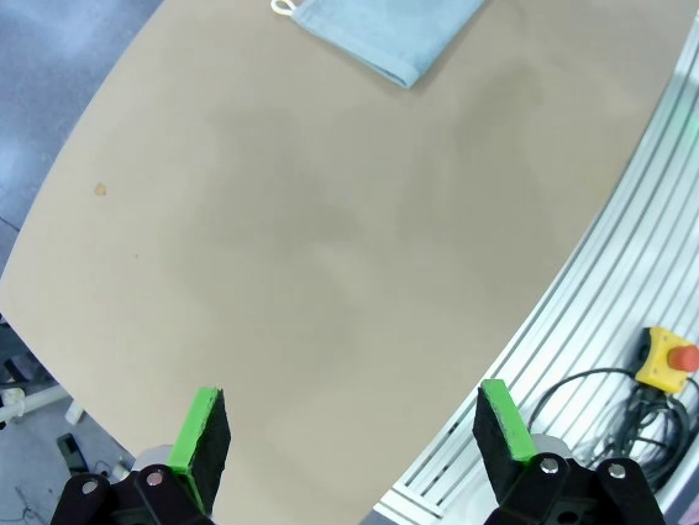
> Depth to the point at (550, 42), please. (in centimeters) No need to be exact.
44 centimeters
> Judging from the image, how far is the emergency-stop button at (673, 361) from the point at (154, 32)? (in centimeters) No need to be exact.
82 centimeters
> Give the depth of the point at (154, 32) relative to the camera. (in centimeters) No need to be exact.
50 centimeters
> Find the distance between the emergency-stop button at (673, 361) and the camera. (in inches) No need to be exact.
19 inches
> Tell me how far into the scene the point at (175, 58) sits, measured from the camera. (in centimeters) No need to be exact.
49 centimeters
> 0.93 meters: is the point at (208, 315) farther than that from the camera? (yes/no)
no
